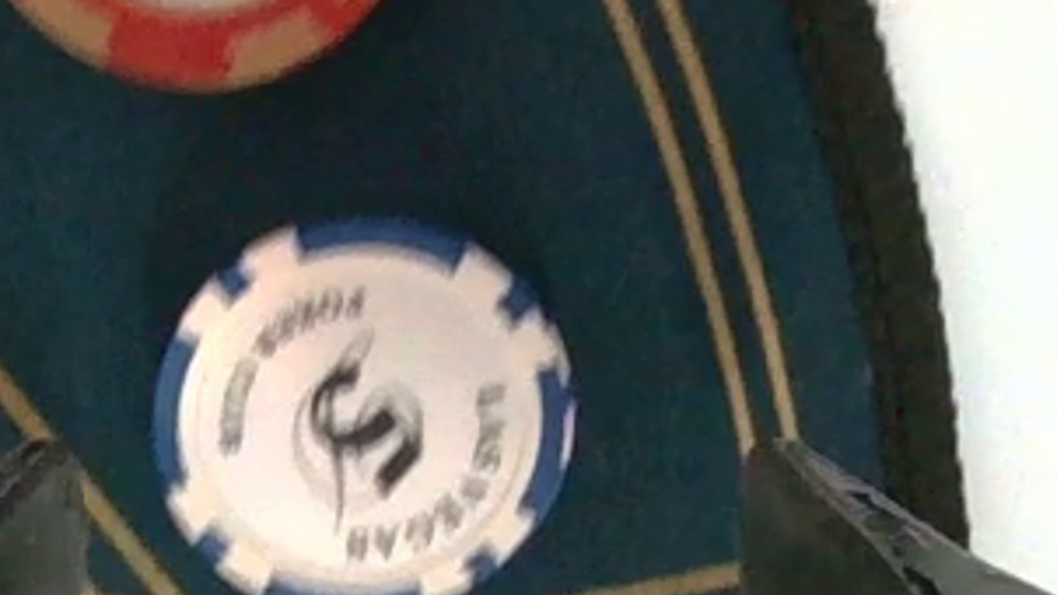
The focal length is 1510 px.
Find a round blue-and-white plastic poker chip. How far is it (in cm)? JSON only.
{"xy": [362, 404], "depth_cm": 14.3}
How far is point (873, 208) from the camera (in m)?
0.156
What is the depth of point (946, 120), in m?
0.157
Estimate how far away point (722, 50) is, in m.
0.149
